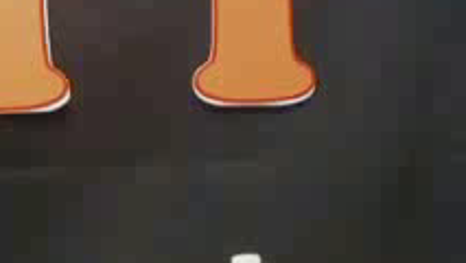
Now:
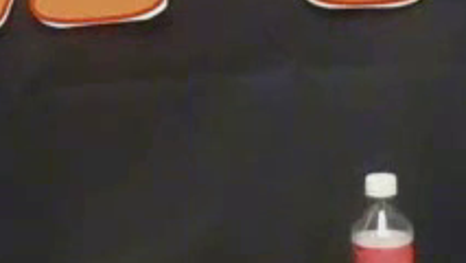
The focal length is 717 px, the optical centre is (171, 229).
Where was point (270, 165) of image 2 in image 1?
[157, 246]
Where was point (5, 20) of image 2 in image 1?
out of view
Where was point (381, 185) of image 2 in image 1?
out of view
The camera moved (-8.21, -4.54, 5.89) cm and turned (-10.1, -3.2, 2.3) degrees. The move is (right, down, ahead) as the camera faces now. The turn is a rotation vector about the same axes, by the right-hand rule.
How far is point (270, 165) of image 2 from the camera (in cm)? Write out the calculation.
Same point in image 1: (157, 246)
Lens distortion: too large to triangulate
Estimated depth ≈ 79.3 cm
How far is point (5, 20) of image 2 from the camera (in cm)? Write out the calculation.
Same point in image 1: out of view, so can't triangulate
Estimated depth ≈ 72.7 cm
